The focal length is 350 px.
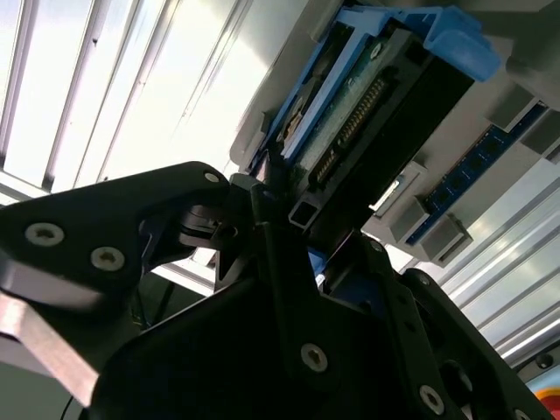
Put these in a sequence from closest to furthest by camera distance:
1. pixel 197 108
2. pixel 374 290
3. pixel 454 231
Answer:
pixel 374 290, pixel 197 108, pixel 454 231

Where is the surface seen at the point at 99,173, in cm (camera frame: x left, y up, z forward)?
(15.2, 2.9, 29.3)

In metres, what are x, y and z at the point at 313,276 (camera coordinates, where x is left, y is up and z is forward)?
(-0.009, -0.017, 0.087)

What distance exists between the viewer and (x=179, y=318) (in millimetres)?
68

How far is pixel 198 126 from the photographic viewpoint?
10.53 inches

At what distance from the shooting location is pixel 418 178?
26.4 cm

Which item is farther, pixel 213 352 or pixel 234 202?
pixel 234 202

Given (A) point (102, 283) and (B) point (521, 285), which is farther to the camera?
(B) point (521, 285)

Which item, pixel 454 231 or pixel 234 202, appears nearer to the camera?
pixel 234 202

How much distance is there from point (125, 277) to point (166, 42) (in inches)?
8.60

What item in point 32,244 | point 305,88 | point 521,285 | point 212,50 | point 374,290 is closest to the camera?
point 32,244

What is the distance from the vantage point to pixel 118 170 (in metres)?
0.290

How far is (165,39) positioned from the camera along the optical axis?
236 mm

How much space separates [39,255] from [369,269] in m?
0.085

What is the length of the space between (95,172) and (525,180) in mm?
357

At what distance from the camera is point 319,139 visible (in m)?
0.128

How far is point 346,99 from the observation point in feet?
0.391

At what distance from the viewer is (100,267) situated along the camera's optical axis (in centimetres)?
6.6

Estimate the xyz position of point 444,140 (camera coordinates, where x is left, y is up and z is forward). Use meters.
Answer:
(-0.124, 0.051, 0.258)

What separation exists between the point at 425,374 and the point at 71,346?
69mm

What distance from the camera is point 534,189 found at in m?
0.285

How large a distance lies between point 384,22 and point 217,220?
86 millimetres

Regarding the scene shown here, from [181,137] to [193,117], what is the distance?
0.066 feet
